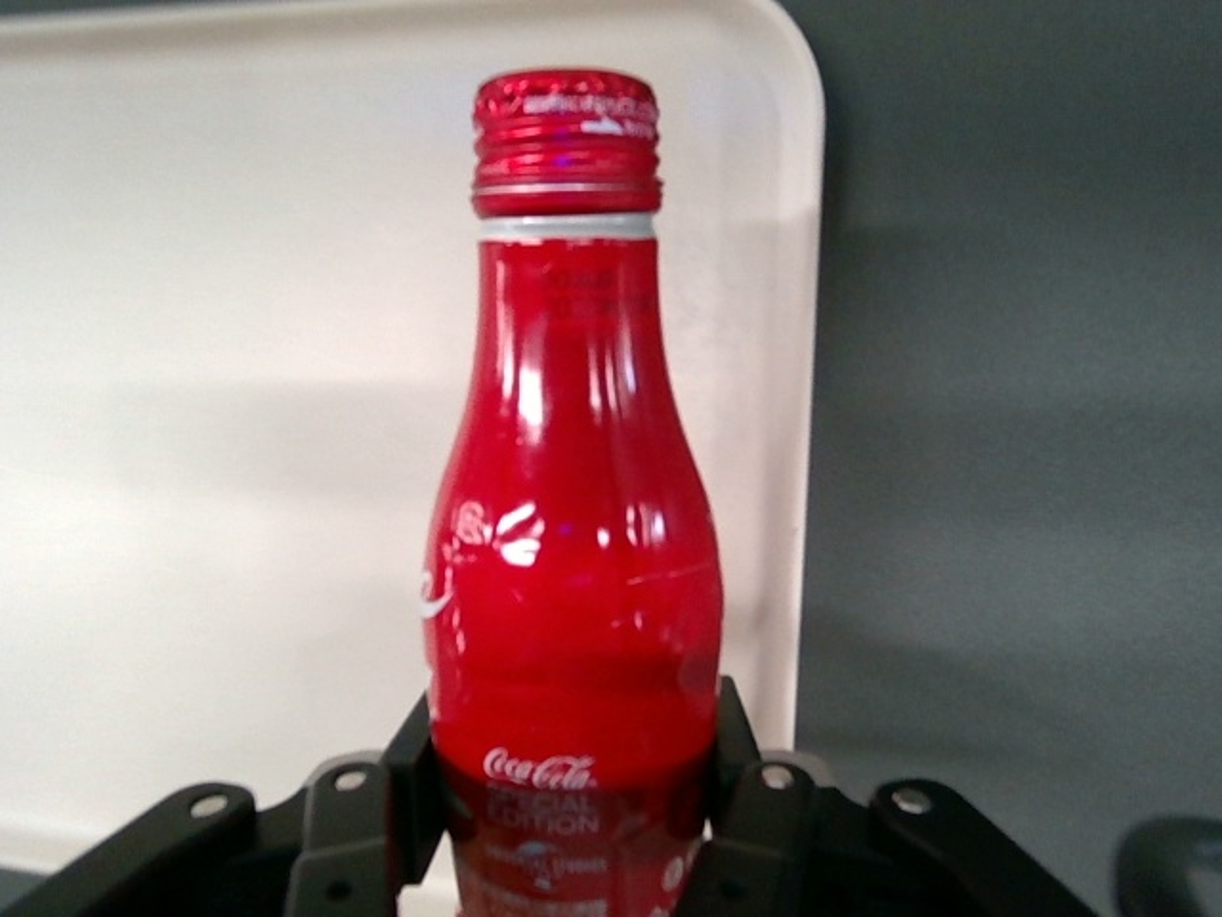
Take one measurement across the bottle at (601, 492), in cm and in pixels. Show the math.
Physical size ≈ 3.7 cm
Edge pixels: (440, 492), (705, 492)
Size in pixels = 705 - 440 = 265 px
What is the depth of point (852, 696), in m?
0.206
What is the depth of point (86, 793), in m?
0.261
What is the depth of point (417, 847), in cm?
11.6
